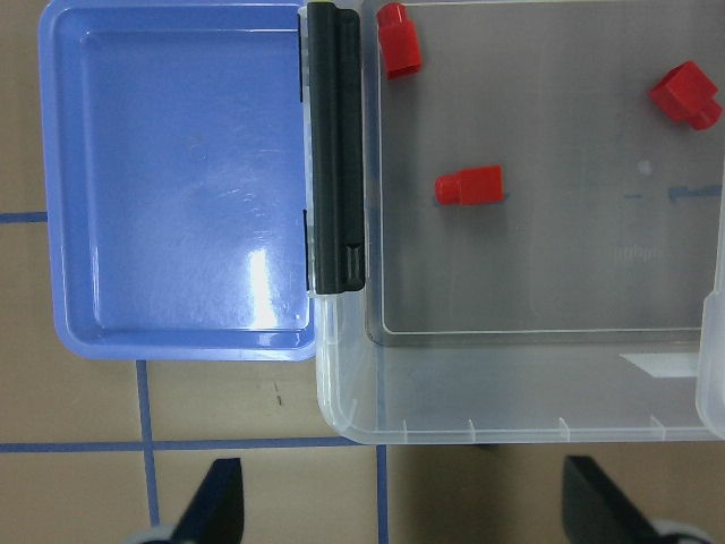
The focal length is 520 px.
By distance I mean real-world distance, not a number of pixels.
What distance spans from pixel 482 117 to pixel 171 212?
0.309m

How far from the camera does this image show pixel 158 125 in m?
0.499

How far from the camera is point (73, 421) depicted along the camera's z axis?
1.750 ft

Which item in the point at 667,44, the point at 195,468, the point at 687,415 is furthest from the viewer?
the point at 195,468

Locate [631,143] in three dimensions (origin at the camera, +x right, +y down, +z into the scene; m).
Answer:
(0.246, -0.119, 0.488)

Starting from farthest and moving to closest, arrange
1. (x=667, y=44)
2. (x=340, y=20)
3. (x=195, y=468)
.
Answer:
1. (x=195, y=468)
2. (x=667, y=44)
3. (x=340, y=20)

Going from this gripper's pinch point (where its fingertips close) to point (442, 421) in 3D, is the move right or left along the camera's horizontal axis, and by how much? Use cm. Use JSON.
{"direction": "right", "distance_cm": 4.0}

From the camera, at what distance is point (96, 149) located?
1.650ft

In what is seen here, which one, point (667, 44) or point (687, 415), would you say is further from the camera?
point (667, 44)

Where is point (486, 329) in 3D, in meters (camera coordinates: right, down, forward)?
(0.116, 0.056, 0.512)

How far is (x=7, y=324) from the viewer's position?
524mm

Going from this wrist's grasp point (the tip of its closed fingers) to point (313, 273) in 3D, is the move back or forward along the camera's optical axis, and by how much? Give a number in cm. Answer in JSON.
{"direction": "forward", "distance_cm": 18.0}

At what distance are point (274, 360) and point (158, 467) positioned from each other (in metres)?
0.167

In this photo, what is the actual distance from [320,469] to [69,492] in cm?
26.3

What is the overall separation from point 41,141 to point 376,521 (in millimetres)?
503

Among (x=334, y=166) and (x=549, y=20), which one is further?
(x=549, y=20)

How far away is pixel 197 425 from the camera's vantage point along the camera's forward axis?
0.530 m

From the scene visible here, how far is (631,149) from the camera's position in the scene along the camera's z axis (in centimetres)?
48.8

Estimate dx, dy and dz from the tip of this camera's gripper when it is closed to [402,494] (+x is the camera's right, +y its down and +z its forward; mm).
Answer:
(24, 169, 373)

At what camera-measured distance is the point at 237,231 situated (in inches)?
20.00

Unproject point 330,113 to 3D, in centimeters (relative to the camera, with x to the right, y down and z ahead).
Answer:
(-2.3, -9.8, 32.5)

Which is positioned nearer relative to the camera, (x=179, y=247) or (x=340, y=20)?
(x=340, y=20)

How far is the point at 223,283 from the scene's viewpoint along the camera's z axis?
0.514 m

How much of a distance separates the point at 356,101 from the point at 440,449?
1.171 feet

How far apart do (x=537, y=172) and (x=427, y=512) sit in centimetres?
35.6

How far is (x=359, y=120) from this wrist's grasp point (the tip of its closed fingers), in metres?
0.232

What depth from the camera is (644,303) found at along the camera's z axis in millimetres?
505
